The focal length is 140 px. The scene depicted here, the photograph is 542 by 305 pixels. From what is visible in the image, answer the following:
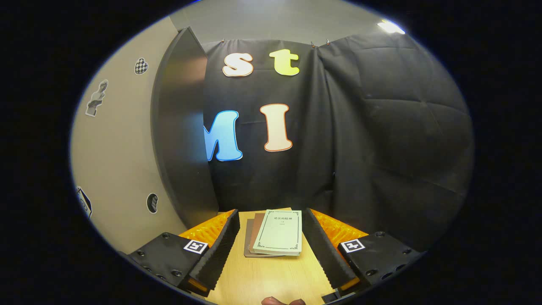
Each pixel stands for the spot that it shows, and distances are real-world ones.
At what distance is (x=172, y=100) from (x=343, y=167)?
80.4 cm

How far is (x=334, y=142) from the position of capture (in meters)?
0.70

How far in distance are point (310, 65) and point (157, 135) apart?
95.7 cm

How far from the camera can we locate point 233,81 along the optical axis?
2.111ft

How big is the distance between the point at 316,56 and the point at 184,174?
3.571ft

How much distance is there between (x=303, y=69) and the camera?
0.71m

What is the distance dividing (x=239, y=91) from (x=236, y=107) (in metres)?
0.11

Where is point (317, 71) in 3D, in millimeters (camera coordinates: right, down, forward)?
(299, -626, 688)

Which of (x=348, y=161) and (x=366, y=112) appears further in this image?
(x=348, y=161)

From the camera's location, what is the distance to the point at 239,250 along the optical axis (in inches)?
16.81

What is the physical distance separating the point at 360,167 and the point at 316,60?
833 mm

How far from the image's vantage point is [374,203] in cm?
49.8

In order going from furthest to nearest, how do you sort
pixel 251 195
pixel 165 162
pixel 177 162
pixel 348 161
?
pixel 251 195, pixel 348 161, pixel 177 162, pixel 165 162

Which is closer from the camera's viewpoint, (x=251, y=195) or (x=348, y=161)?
(x=348, y=161)

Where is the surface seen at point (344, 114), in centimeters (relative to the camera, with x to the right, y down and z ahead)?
(39.8, -25.5, 63.3)

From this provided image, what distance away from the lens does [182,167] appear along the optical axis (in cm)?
31.3

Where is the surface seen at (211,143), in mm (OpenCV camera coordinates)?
(-329, -73, 676)

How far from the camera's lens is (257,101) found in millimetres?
711

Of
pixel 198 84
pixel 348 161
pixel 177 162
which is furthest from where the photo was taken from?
pixel 348 161

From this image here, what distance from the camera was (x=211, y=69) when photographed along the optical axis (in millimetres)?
580

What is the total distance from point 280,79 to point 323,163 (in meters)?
0.64

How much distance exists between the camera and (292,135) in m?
0.77

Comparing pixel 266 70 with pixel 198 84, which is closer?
pixel 198 84
